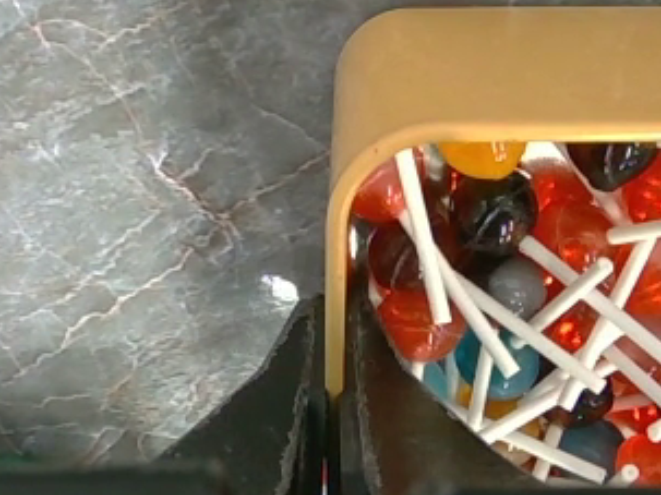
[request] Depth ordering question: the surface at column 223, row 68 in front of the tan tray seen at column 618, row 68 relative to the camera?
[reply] No.
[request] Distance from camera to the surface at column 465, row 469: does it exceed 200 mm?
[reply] No.
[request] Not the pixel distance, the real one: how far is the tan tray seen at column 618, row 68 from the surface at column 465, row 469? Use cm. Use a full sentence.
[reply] The distance from the tan tray seen at column 618, row 68 to the surface at column 465, row 469 is 5.8 cm.
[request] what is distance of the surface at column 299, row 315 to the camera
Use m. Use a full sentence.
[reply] The surface at column 299, row 315 sits 0.134 m from the camera.
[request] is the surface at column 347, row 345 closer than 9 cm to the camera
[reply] No.
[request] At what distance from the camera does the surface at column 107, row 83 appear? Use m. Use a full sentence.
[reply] The camera sees the surface at column 107, row 83 at a depth of 0.137 m.
